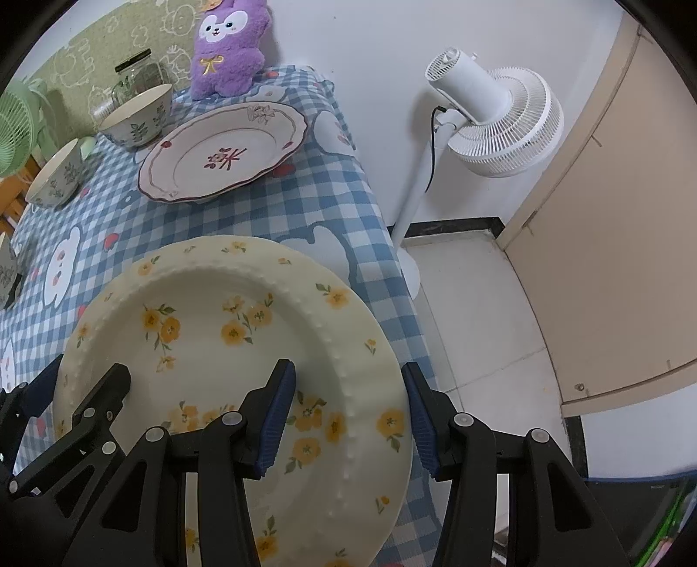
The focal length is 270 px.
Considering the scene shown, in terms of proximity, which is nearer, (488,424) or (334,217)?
(334,217)

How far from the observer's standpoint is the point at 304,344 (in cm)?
12.1

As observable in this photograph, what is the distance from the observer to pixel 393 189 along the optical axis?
819mm

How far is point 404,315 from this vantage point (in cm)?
17.7

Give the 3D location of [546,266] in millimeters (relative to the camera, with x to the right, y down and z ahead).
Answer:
(827, -135, 886)

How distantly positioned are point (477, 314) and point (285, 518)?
106.7 centimetres

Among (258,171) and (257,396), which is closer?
(257,396)

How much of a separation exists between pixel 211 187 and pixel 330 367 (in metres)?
0.170

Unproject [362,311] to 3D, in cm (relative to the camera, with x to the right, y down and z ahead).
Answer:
(0.7, 0.5, 12.0)

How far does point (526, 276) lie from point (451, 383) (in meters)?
0.606

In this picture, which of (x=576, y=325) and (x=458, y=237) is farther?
(x=458, y=237)

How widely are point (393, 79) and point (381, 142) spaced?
0.644ft

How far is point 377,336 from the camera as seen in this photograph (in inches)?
4.47

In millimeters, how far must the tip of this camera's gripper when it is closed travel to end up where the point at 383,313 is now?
59

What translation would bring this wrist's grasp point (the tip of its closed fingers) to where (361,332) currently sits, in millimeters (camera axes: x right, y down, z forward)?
(5, -22, -15)

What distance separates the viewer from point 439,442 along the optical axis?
6.8 cm

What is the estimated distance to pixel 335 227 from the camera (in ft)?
0.661

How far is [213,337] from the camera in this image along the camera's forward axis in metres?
0.135

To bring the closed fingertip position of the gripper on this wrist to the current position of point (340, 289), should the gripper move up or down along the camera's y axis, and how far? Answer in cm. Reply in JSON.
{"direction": "up", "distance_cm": 4.1}

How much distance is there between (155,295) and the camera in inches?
5.05

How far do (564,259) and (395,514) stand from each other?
3.637 ft

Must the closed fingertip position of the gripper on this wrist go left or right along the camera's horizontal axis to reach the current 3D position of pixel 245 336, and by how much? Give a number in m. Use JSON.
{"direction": "left", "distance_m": 0.055}

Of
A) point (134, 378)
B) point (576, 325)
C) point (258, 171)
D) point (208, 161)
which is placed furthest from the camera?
point (576, 325)

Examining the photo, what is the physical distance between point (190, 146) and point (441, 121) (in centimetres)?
45.2

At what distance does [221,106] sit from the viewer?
298 millimetres

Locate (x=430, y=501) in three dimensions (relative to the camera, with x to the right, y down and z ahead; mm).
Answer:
(52, 125, 126)

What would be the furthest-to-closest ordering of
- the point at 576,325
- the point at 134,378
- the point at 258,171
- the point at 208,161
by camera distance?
the point at 576,325
the point at 208,161
the point at 258,171
the point at 134,378
